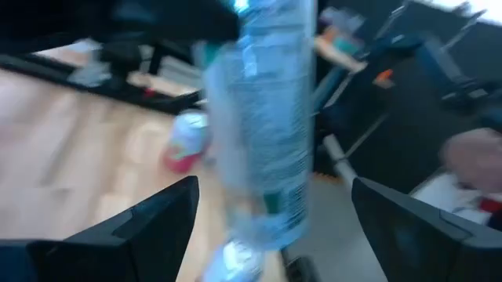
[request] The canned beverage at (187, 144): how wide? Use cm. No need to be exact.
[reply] 7 cm
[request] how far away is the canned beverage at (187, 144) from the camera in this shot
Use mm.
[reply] 481 mm
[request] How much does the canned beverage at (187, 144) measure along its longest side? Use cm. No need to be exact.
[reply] 13 cm
